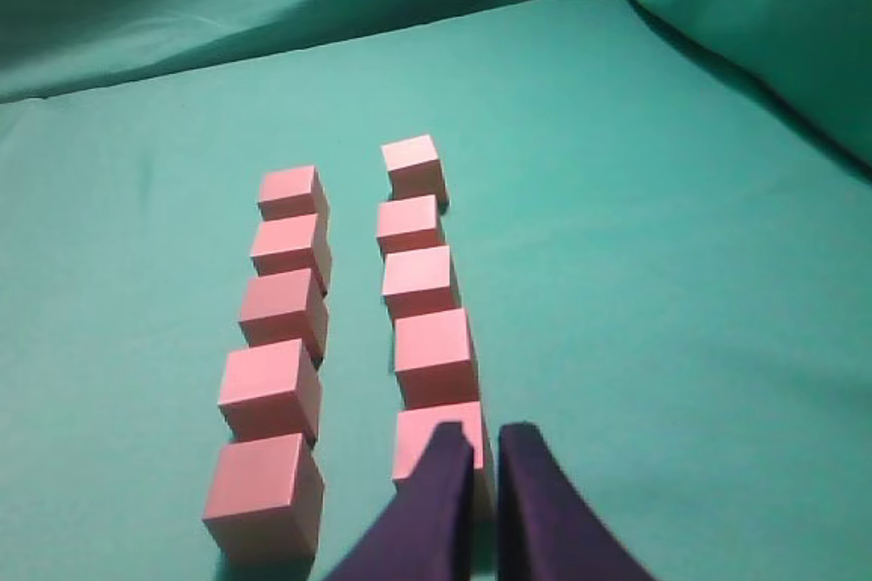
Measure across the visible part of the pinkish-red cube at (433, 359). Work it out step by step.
Real span: about 3.0 cm
Edges: (396, 366), (474, 353)
Span in the image = sqrt((474 - 396)^2 + (366 - 353)^2) = 79 px
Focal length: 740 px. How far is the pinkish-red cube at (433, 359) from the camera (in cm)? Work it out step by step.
Distance from the camera = focal length * real span / span in the image = 740 * 3.0 / 79 = 28.1 cm
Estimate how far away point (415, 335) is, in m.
0.291
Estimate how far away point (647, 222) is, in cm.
36.9
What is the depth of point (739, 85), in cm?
47.2
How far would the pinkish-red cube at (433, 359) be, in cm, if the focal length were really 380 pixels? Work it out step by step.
Distance from the camera = focal length * real span / span in the image = 380 * 3.0 / 79 = 14.4 cm
